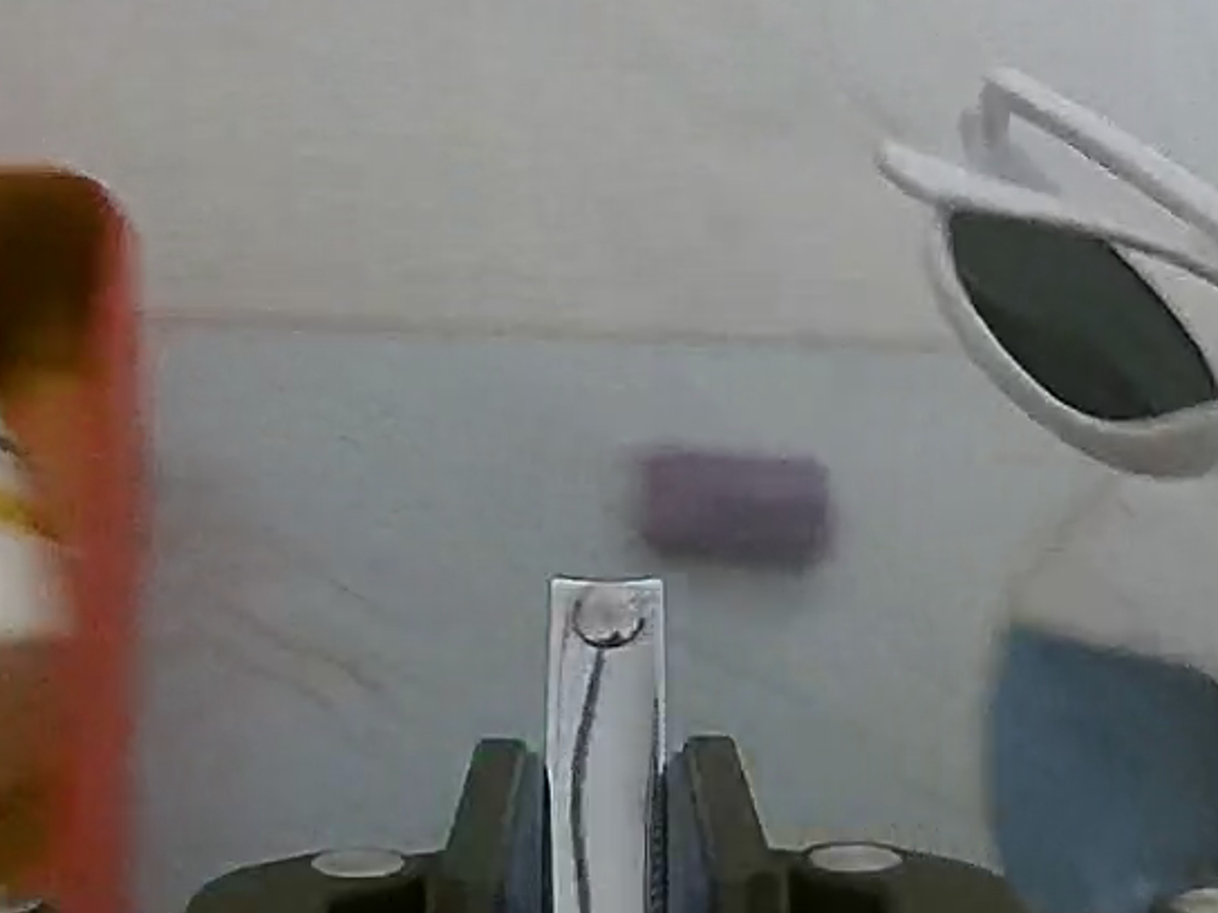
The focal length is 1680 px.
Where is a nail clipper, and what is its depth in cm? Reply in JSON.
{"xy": [603, 791], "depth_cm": 12.7}
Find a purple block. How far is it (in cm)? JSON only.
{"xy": [735, 504], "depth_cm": 33.7}
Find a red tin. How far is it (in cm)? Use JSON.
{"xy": [113, 500], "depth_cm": 26.0}
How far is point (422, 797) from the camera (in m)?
0.290
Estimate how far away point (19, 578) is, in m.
0.249
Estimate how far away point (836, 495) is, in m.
0.355
